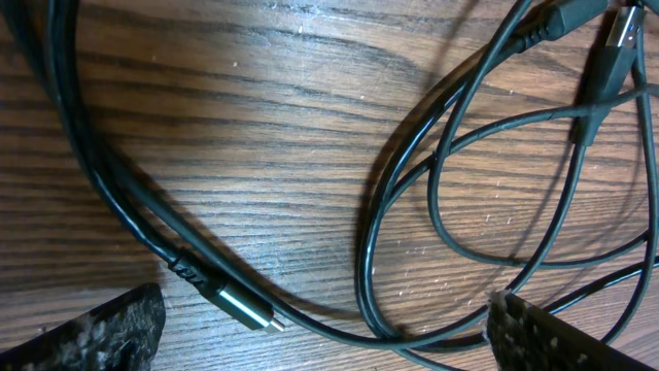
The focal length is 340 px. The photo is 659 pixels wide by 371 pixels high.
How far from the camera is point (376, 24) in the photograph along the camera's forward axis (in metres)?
0.09

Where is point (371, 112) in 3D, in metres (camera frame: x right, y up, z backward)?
(0.013, 0.023, -0.104)

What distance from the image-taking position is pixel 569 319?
193mm

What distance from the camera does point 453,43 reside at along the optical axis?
0.342 feet

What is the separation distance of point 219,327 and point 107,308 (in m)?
0.05

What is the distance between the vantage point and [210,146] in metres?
0.09

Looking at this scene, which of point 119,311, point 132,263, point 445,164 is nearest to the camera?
point 119,311

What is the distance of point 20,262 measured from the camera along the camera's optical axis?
3.43 inches

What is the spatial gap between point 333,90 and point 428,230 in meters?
0.07

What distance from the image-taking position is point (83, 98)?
0.258 feet

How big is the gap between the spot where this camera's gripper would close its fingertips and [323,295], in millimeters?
31

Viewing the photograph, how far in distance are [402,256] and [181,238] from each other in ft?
0.26

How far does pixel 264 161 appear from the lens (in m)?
0.10

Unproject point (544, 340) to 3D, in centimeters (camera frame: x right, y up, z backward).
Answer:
(4.7, -3.4, -7.2)

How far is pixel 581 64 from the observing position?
124mm

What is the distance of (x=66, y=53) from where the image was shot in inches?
2.88

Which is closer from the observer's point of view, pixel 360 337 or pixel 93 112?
pixel 93 112

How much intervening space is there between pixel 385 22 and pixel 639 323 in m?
0.27

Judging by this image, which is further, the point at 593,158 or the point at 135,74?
the point at 593,158

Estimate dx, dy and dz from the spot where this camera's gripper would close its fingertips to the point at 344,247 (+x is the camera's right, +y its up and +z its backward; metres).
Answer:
(0.006, 0.012, -0.025)

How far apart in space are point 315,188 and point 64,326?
6.9 centimetres

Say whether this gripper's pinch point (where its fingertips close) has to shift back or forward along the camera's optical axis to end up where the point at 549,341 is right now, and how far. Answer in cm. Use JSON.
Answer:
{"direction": "back", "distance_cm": 2.5}

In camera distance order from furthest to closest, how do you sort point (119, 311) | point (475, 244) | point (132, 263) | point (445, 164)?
point (475, 244), point (445, 164), point (132, 263), point (119, 311)

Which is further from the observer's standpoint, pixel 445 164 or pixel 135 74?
pixel 445 164

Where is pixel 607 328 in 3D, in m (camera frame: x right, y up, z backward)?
(0.177, -0.091, -0.212)

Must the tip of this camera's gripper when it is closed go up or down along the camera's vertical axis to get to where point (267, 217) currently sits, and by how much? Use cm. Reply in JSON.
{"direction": "up", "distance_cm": 2.4}

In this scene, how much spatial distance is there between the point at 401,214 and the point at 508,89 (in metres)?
0.06
